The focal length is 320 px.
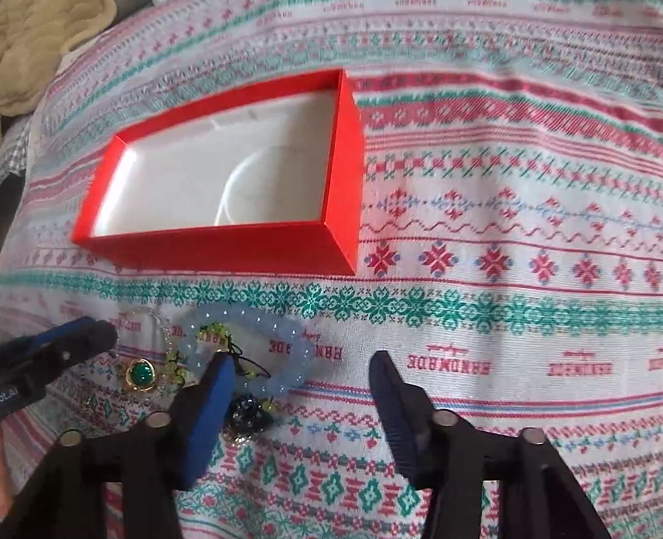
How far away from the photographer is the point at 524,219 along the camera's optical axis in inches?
5.40

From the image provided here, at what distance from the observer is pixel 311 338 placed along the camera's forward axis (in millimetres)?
151

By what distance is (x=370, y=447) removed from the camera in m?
0.126

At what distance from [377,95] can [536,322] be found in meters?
0.163

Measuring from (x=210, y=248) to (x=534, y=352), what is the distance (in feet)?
0.522

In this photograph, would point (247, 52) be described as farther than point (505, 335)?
Yes

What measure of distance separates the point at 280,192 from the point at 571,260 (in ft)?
0.493

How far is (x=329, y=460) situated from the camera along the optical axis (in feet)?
0.418

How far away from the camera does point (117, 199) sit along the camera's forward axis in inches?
7.02

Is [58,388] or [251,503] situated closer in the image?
[251,503]

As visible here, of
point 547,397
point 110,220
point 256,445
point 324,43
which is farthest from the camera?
point 324,43

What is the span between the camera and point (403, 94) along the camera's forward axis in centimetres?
17.8

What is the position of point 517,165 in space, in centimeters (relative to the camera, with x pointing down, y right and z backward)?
(-5.6, 10.2, -14.3)

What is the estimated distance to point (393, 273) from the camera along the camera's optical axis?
151mm

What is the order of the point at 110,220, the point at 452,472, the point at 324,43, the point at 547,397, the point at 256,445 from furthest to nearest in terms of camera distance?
the point at 324,43 → the point at 110,220 → the point at 256,445 → the point at 547,397 → the point at 452,472

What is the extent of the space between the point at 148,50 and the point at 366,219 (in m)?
0.397

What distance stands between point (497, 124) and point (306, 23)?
20.3 cm

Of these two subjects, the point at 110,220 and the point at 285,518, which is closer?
the point at 285,518

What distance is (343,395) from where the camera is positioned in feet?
0.453

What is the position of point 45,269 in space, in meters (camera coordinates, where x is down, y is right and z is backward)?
(-0.002, -0.273, -0.211)

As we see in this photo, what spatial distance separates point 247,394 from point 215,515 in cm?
7.8

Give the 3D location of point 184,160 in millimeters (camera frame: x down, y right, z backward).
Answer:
(-68, -89, -171)

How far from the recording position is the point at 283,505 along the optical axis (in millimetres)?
120
